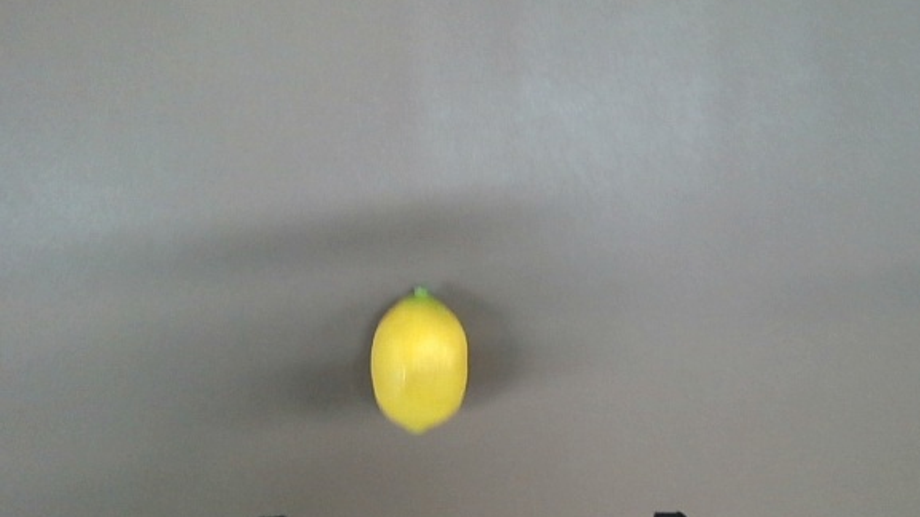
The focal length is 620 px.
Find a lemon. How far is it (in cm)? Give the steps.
Position in the image: (420, 343)
Endpoints: (419, 288), (419, 433)
Apparent span = 433 - 288 = 145 px
Physical span ≈ 9.6 cm
Depth = focal length * physical span / apparent span = 620 * 9.6 / 145 = 41.0 cm
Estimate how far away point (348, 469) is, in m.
0.45
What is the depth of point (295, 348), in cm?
42.9
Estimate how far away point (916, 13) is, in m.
0.41
